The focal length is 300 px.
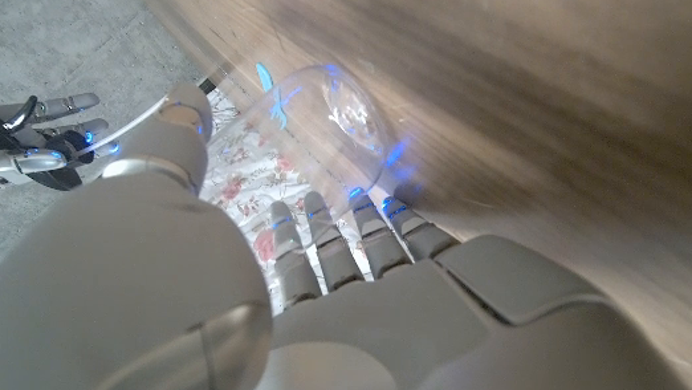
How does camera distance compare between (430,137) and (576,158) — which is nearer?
(576,158)

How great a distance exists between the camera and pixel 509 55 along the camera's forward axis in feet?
0.213

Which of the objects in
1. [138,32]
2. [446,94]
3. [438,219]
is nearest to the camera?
[446,94]

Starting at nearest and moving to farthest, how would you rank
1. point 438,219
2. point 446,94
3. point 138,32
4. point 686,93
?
1. point 686,93
2. point 446,94
3. point 438,219
4. point 138,32

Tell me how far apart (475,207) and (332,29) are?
0.279ft

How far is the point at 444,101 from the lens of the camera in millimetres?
92

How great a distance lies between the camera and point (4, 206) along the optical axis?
0.765 meters

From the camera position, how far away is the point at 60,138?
0.933 ft

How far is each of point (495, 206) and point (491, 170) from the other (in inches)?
0.73

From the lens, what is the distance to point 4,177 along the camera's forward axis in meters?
0.264

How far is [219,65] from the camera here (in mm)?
452

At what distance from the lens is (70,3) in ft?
2.155

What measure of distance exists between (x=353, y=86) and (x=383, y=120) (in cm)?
1.8

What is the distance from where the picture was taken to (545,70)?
0.061 m

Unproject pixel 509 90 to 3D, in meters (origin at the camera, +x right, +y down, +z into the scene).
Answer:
(0.038, -0.022, 0.071)

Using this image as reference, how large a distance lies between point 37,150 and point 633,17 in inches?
15.27

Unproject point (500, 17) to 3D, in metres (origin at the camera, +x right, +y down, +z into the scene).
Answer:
(0.030, -0.032, 0.061)

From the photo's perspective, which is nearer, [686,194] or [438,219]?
[686,194]

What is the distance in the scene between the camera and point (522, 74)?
0.065m

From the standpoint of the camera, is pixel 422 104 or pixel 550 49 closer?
pixel 550 49

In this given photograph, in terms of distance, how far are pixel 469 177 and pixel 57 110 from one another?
437 millimetres

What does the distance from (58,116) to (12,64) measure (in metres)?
0.526

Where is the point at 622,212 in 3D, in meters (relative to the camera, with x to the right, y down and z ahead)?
(0.063, 0.004, 0.069)
